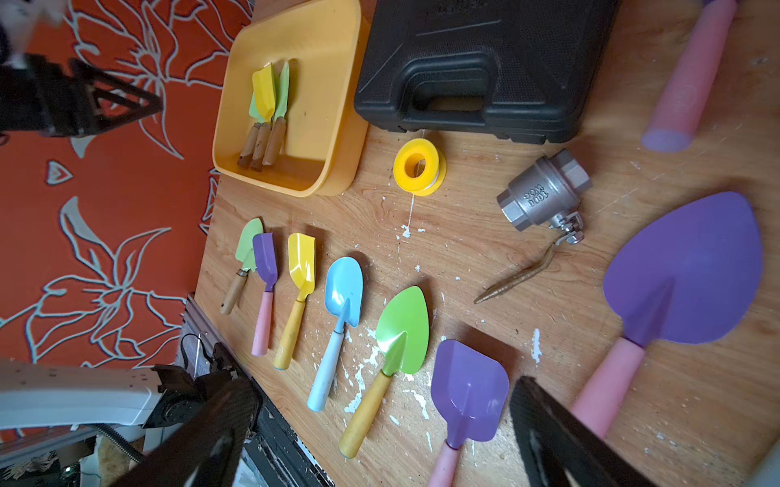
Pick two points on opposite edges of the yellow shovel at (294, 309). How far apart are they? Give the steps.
True span ≈ 19.7 cm
Opposite edges: (288, 366), (304, 235)
Span in the image = √((304 - 288)² + (366 - 235)²) = 132 px
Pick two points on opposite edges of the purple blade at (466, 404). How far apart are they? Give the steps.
True span ≈ 9.7 cm
Opposite edges: (459, 447), (476, 351)
Span in the image = √((476 - 459)² + (447 - 351)²) = 97 px
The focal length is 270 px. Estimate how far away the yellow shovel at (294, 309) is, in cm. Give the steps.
Depth = focal length × true span / span in the image = 270 × 19.7 / 132 = 40.3 cm
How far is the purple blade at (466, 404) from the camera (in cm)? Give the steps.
Depth = focal length × true span / span in the image = 270 × 9.7 / 97 = 27.0 cm
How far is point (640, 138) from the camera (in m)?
0.199
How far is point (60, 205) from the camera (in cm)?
52.8
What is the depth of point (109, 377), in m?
0.396
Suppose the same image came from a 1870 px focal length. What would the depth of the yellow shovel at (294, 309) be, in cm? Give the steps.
Depth = focal length × true span / span in the image = 1870 × 19.7 / 132 = 279.1 cm
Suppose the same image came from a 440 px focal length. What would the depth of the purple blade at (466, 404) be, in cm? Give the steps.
Depth = focal length × true span / span in the image = 440 × 9.7 / 97 = 44.0 cm
